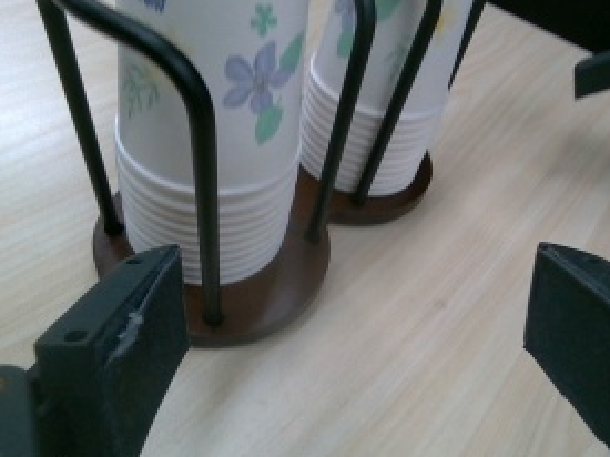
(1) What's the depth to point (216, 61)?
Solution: Roughly 13.8 centimetres
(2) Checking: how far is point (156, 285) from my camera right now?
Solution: Roughly 8.5 centimetres
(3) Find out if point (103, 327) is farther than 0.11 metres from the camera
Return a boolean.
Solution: False
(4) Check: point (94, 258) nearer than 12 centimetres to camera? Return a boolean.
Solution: False
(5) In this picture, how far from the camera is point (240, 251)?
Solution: Roughly 19.7 centimetres
